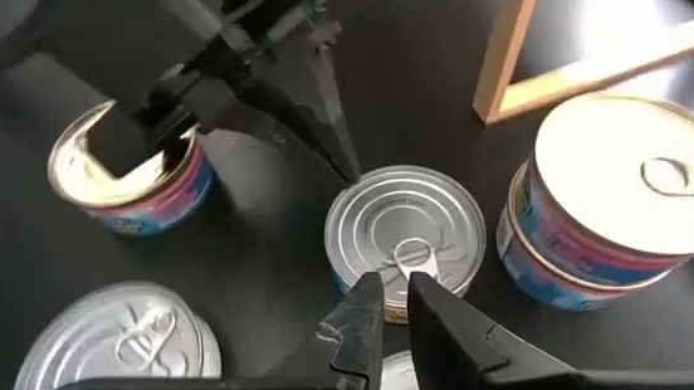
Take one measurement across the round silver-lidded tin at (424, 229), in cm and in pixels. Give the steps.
True size: about 8.7 cm
Edges: (334, 271), (477, 205)
Size in the image = sqrt((477 - 334)^2 + (271 - 205)^2) = 157 px
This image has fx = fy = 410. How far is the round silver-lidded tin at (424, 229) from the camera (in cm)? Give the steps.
Distance from the camera = focal length * true size / size in the image = 410 * 8.7 / 157 = 22.7 cm
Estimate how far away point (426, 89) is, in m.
0.327
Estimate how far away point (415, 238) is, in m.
0.221
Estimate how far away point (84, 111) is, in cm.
33.3
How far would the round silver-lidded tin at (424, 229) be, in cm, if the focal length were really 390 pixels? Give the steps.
Distance from the camera = focal length * true size / size in the image = 390 * 8.7 / 157 = 21.6 cm
